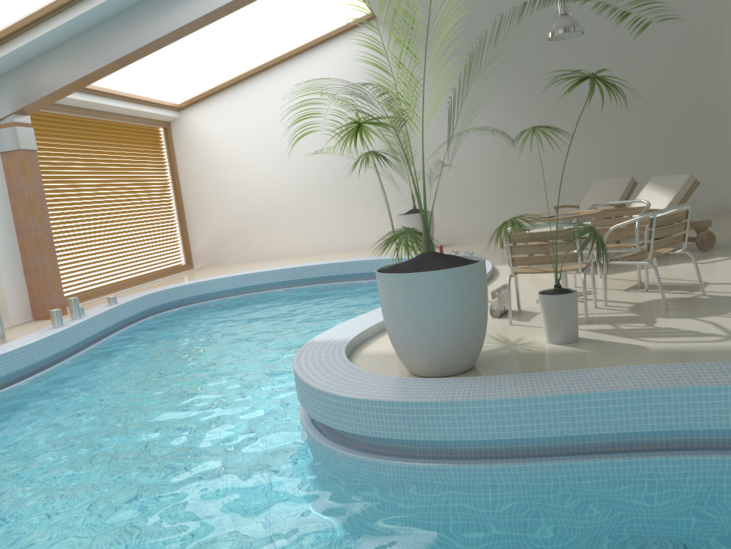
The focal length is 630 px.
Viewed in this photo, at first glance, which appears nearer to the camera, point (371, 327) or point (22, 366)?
point (371, 327)

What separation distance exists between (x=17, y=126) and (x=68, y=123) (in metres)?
2.22

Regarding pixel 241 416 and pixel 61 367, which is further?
pixel 61 367

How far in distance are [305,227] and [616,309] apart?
8.43m

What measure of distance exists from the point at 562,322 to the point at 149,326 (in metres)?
5.93

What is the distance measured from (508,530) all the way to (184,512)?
151 centimetres

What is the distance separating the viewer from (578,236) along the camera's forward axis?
147 inches

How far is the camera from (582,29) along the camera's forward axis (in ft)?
28.6

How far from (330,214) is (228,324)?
5.15 m

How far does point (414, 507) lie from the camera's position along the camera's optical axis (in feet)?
9.02

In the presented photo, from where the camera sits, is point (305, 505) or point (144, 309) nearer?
point (305, 505)

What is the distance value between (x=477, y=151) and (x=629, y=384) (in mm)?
9188

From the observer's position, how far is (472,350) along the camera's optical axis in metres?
3.65

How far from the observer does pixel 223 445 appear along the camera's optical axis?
12.3 ft

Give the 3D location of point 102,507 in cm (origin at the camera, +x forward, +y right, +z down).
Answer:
(315, -131, 116)

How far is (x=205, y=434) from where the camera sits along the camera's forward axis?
157 inches

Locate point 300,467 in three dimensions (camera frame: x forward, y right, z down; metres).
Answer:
(3.31, -0.34, 1.01)

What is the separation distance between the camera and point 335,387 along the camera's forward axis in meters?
3.50

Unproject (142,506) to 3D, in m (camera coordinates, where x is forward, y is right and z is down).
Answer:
(3.10, -1.09, 1.13)

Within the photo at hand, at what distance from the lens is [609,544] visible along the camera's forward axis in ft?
7.58

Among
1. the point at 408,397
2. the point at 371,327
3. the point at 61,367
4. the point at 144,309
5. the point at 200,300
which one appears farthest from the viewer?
the point at 200,300

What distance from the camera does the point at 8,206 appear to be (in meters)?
8.10

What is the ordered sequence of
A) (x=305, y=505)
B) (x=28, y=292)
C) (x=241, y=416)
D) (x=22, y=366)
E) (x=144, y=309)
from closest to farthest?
1. (x=305, y=505)
2. (x=241, y=416)
3. (x=22, y=366)
4. (x=28, y=292)
5. (x=144, y=309)
